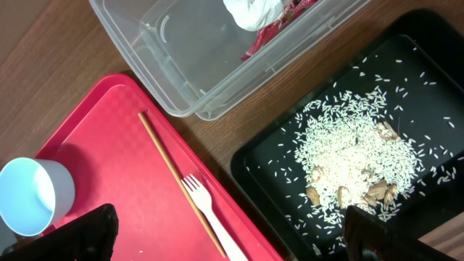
> Compute the left/right, up/down and forward/back components of the move to the black tray at pixel (435, 80), in the hand frame. Measure in cm.
right: 23.3 centimeters, up: 1.2 centimeters and forward: 19.5 centimeters
> Nearest to the fingers out of the red tray at pixel (109, 146) and the chopstick at pixel (170, 166)?
the chopstick
